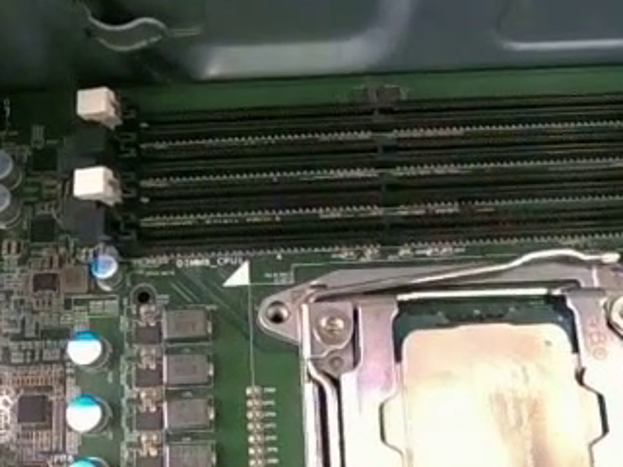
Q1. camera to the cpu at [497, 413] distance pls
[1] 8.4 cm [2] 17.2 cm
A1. 2

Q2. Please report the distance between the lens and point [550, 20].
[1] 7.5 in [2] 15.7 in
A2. 1

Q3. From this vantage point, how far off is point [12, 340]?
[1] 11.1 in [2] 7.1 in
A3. 2

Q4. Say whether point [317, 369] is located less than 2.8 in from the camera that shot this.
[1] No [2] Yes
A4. 1

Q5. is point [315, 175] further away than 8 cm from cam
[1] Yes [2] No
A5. 1

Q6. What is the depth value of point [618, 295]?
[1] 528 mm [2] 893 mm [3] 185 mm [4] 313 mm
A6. 3

